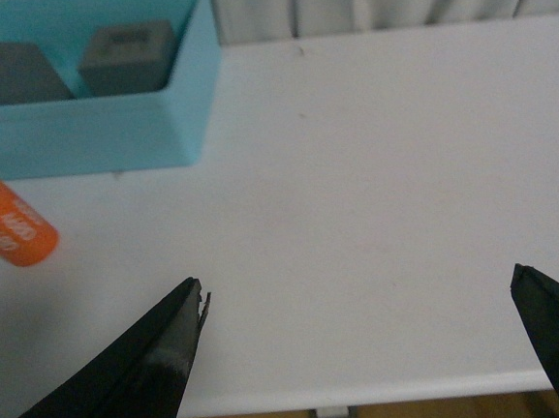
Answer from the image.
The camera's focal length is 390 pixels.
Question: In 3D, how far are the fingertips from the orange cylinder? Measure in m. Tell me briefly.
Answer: 0.358 metres, roughly.

